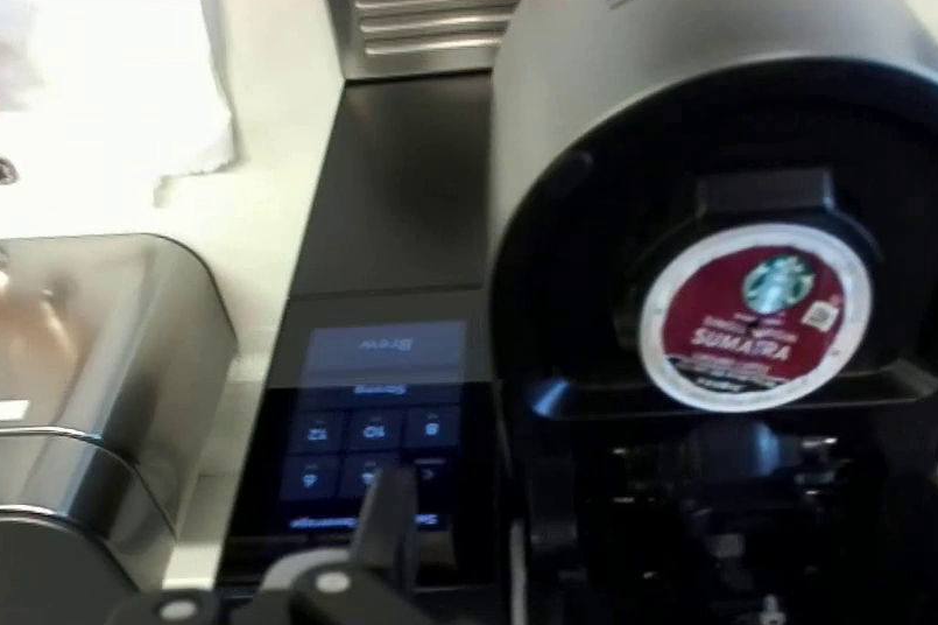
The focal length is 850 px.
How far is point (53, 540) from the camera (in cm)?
41.1
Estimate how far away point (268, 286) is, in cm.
56.9
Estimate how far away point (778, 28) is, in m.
0.161
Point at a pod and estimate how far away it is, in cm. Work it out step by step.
Pixel: (754, 318)
Edges: (637, 317), (871, 317)
Apparent size = 871 - 637 = 234 px
True size ≈ 5.1 cm
Distance = focal length * true size / apparent size = 850 * 5.1 / 234 = 18.5 cm
